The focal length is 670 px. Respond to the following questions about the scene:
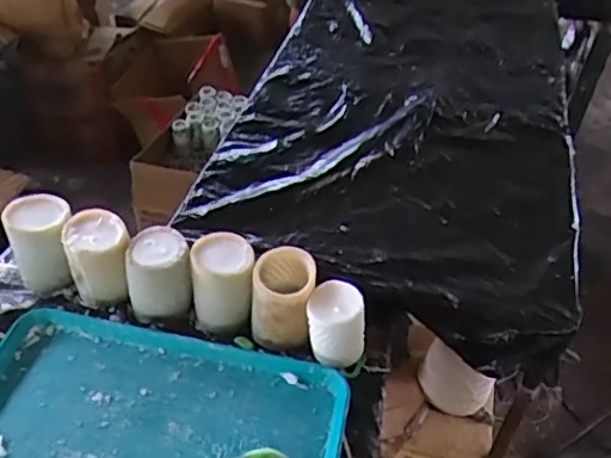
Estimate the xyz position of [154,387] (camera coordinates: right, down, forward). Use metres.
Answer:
(-0.184, 0.193, 0.815)

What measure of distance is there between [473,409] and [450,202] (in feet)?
1.254

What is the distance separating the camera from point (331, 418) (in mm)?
802

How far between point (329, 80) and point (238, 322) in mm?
625

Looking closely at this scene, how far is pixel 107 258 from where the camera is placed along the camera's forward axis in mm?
846

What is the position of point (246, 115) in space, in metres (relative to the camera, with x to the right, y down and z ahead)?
(-0.104, -0.201, 1.179)

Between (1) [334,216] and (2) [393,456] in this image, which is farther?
(2) [393,456]

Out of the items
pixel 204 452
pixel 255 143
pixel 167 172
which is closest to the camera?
pixel 204 452

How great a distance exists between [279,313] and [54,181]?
1443 millimetres

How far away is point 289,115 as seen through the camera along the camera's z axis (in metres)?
1.213

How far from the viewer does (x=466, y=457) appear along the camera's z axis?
3.826ft

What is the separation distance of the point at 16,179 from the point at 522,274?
1.194 metres

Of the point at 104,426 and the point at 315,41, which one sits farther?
the point at 315,41

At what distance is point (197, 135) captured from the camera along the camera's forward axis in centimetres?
178.4

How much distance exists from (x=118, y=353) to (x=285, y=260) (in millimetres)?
242

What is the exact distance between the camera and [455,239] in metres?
1.022

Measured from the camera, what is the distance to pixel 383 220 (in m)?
0.997

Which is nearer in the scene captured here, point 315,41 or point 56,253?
point 56,253

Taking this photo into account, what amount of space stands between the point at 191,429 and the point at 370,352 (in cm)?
24.9

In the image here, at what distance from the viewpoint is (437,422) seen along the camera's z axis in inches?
45.39

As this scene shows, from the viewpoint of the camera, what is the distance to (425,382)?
121.7cm

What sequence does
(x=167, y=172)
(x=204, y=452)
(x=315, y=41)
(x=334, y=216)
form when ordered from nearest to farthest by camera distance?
(x=204, y=452) < (x=334, y=216) < (x=315, y=41) < (x=167, y=172)

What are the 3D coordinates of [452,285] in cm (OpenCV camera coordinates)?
(20.3, 7.8, 91.8)
